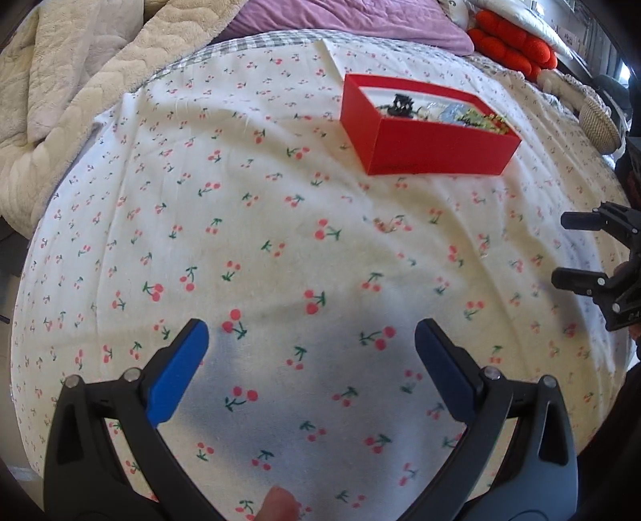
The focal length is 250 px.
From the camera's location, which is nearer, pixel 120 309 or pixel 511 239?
pixel 120 309

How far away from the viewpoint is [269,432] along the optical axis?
0.099 metres

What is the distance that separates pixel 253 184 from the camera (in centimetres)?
17.7

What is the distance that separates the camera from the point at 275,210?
0.542 ft

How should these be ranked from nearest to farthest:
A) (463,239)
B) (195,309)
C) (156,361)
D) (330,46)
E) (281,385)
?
(156,361)
(281,385)
(195,309)
(463,239)
(330,46)

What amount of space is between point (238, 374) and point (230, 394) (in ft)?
0.040

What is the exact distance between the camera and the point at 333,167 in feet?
0.606

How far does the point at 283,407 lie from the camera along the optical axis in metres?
0.106

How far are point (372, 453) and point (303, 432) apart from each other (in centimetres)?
3.8

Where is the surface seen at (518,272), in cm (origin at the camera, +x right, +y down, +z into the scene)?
(17.0, 1.6, 14.7)

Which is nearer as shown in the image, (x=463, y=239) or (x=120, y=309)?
(x=120, y=309)

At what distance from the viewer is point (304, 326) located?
0.419 ft

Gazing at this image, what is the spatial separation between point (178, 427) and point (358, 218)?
6.87 inches

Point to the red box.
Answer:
[432,148]

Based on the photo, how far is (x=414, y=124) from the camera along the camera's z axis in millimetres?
152

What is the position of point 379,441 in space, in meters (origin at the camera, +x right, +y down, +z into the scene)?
(0.035, 0.095, 0.093)

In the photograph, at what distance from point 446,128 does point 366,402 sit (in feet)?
0.645

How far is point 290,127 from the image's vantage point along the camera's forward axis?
21.2 cm
